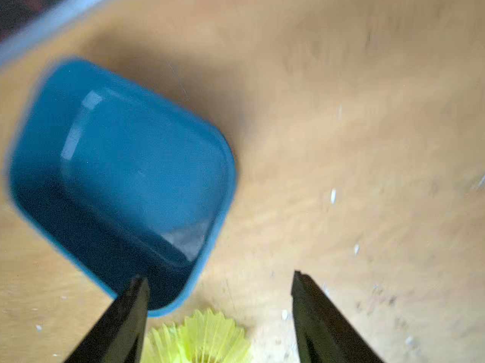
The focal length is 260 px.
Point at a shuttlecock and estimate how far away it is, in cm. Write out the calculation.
Pixel: (214, 343)
Endpoints: (179, 342), (248, 342)
Size in pixels = 248 - 179 = 69 px
Actual size ≈ 6.8 cm
Distance from the camera = focal length · actual size / size in pixels = 260 · 6.8 / 69 = 25.6 cm
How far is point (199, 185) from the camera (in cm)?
26.0
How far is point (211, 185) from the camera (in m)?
0.256
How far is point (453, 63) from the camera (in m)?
0.208
